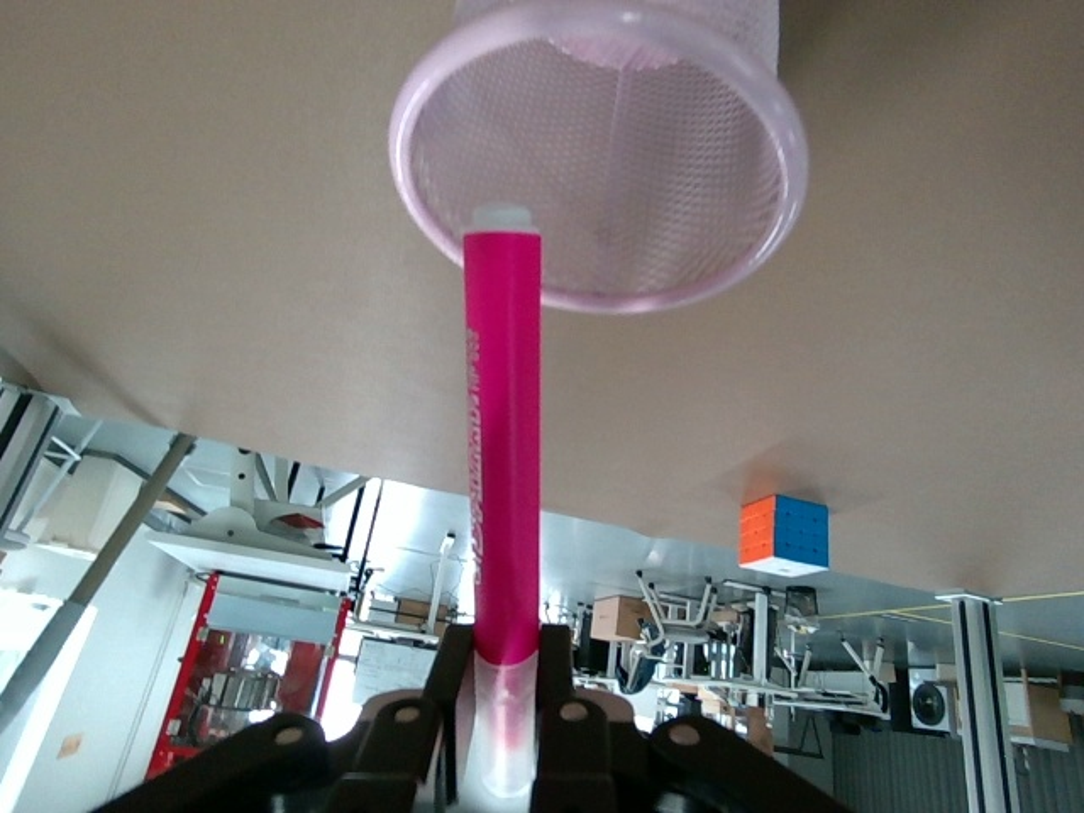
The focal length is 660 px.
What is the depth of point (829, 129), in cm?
22.1
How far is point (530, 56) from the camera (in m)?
0.168
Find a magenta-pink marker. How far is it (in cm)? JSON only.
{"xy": [502, 244], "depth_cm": 11.8}
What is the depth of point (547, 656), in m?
0.142
